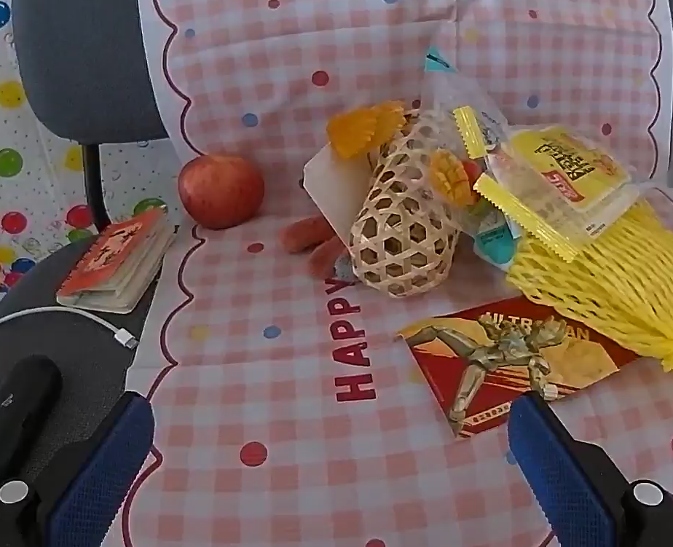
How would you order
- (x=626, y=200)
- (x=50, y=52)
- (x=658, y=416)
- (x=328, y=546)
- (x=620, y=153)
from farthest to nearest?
(x=620, y=153) → (x=50, y=52) → (x=626, y=200) → (x=658, y=416) → (x=328, y=546)

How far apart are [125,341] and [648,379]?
36.3 centimetres

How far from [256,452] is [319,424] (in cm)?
3.8

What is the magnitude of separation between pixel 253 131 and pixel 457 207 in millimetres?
223

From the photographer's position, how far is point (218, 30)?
0.345 metres

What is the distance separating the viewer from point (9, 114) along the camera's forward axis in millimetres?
443

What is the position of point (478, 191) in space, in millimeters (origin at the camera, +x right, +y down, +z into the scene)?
(96, -55, 292)

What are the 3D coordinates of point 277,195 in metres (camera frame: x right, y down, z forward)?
(-0.060, -0.080, 0.454)

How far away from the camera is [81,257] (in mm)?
365

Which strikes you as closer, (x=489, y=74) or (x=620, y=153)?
(x=489, y=74)

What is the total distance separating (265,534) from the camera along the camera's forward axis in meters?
0.192

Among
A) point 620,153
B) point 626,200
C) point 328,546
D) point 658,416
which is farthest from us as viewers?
point 620,153

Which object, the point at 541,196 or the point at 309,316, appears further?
the point at 309,316

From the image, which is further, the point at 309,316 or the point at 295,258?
the point at 295,258

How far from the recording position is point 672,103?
16.30 inches

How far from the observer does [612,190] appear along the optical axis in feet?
0.929

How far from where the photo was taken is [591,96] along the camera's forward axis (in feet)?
1.361

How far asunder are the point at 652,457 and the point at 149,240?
1.336ft

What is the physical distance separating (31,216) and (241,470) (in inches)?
21.39

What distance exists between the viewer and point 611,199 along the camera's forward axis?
277 millimetres

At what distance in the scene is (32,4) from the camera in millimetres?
307

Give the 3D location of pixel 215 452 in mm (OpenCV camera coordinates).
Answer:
(-67, 100, 230)

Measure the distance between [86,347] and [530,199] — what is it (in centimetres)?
31.8
